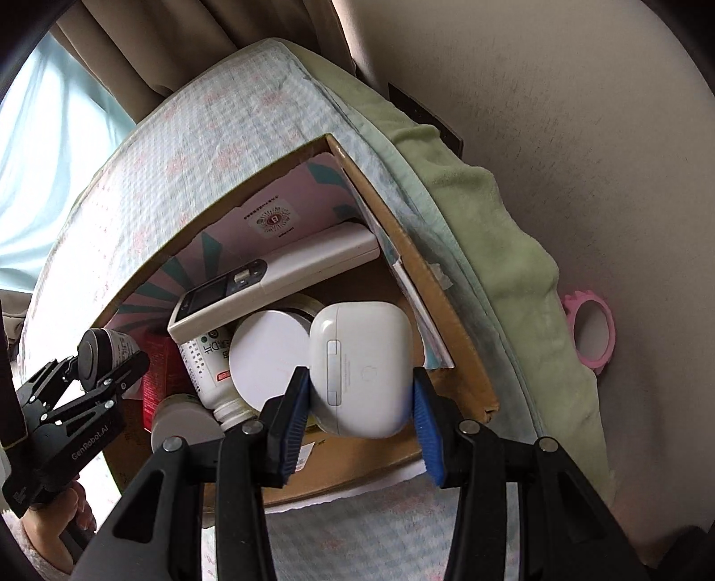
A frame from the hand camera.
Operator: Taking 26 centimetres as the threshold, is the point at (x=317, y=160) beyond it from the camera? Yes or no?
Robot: no
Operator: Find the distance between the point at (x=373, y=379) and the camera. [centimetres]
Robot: 10.3 centimetres
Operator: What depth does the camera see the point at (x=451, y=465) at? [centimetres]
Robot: 6.1 centimetres
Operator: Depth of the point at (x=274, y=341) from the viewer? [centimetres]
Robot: 16.6 centimetres
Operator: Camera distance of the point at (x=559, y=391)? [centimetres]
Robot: 18.0 centimetres
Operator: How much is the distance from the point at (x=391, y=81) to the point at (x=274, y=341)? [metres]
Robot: 0.619 metres
